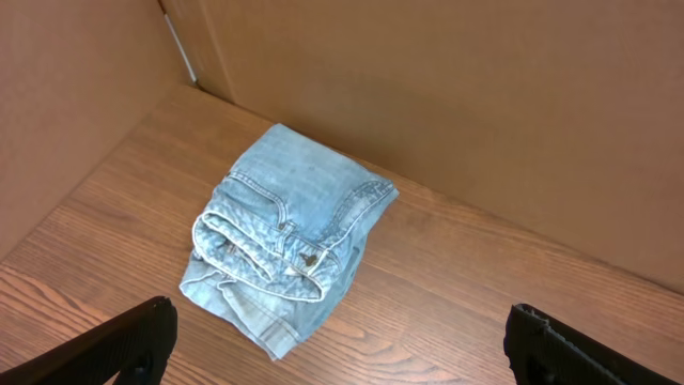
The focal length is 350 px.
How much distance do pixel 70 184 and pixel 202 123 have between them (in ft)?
0.701

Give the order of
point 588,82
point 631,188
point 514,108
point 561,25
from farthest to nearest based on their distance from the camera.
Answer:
point 631,188 → point 514,108 → point 588,82 → point 561,25

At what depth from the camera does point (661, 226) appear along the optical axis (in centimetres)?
43.2

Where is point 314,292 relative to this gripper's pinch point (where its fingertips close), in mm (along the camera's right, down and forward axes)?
(-35, 90, 341)

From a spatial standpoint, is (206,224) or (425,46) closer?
(425,46)

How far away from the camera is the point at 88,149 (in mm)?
513

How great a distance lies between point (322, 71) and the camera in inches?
17.83

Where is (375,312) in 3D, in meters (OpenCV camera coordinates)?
(0.044, 0.162, 0.472)

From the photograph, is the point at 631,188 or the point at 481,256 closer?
the point at 631,188

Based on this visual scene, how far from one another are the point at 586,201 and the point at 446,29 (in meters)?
0.301

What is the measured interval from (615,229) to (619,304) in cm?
13.1

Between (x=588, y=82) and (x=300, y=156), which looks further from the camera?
(x=300, y=156)

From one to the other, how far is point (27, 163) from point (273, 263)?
33.8 cm

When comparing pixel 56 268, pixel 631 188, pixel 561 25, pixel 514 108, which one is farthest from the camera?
pixel 56 268

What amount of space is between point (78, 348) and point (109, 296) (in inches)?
18.53

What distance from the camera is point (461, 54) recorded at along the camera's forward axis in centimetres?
34.5

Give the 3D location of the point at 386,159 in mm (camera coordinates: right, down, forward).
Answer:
(70, -54, 563)

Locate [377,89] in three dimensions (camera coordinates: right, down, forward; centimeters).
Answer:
(4.3, -13.1, 43.6)

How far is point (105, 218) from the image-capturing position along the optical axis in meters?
0.497

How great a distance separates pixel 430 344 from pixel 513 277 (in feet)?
0.557

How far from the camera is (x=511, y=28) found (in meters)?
0.304

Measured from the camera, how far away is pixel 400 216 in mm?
550

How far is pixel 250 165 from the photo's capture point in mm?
498

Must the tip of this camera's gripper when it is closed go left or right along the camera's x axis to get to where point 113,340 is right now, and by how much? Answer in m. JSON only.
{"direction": "left", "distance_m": 0.046}

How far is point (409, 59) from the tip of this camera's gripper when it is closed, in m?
0.343

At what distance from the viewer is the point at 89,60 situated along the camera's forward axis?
17.97 inches

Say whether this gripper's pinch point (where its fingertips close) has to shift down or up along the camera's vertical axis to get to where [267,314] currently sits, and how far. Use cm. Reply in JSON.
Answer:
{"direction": "down", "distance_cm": 11.5}
